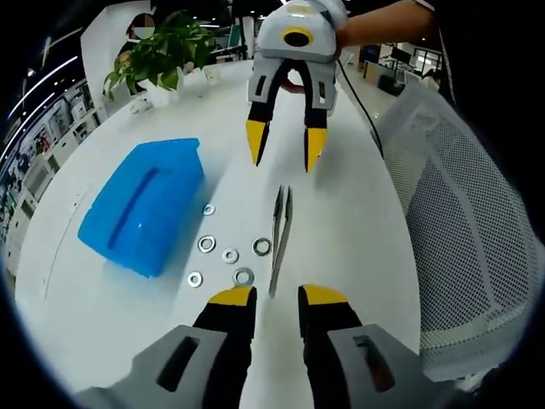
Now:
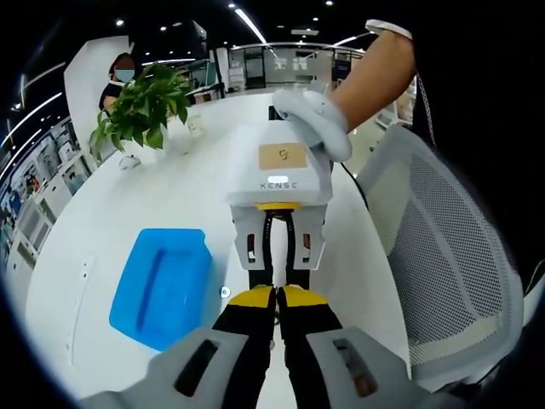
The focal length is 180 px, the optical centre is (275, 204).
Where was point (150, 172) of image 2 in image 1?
[161, 113]
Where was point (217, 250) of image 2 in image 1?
[210, 171]
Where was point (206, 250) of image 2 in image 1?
[198, 163]
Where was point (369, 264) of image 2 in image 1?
[381, 210]
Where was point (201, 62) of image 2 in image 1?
[225, 29]
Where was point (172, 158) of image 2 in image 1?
[185, 101]
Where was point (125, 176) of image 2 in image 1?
[135, 119]
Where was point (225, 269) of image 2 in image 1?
[215, 189]
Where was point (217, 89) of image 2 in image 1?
[240, 52]
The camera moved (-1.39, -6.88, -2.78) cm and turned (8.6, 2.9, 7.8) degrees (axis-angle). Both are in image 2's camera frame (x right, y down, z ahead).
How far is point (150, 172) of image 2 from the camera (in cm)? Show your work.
Match in image 1: (161, 113)
Lens distortion: too large to triangulate
Depth by eye: about 47.1 cm
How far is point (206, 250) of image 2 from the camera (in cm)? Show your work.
Match in image 1: (198, 163)
Lens distortion: too large to triangulate
Depth by eye: about 23.8 cm
